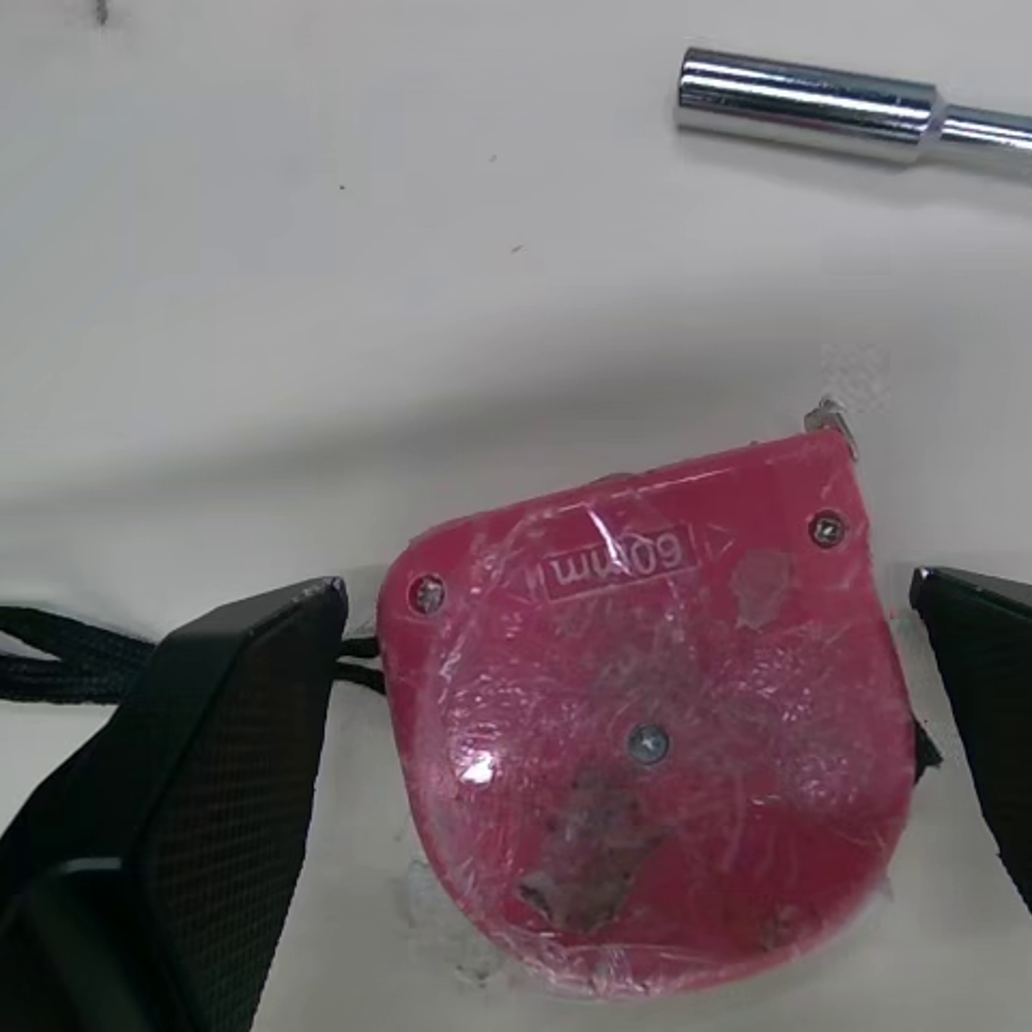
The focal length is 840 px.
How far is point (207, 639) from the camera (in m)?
0.07
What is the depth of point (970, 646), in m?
0.09
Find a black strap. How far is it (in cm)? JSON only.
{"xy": [89, 665], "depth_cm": 11.1}
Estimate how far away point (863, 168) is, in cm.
12.3
